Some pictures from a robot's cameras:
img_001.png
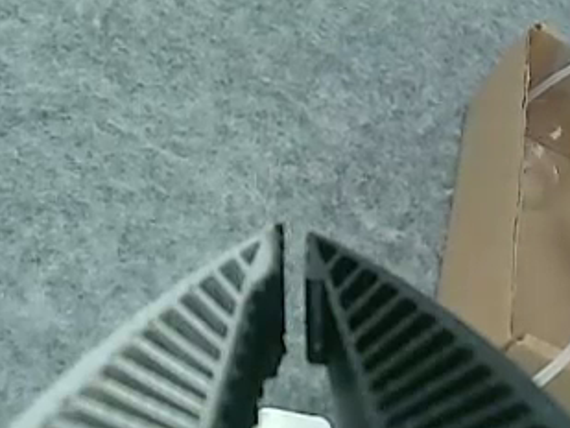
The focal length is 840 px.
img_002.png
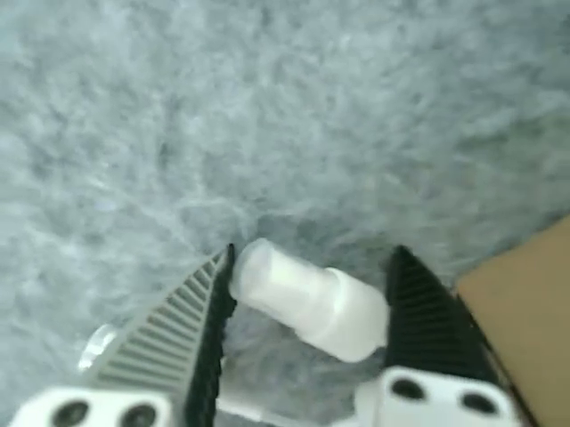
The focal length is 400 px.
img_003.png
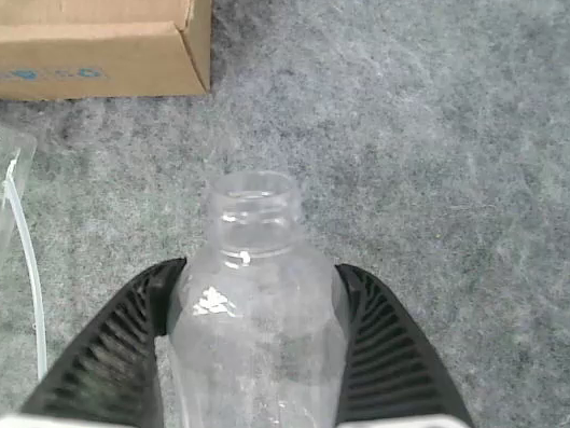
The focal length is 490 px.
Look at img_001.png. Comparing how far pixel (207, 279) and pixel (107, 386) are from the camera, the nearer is pixel (107, 386).
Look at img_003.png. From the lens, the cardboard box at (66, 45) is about 142 millimetres away.
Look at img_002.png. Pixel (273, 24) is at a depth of 101 millimetres.
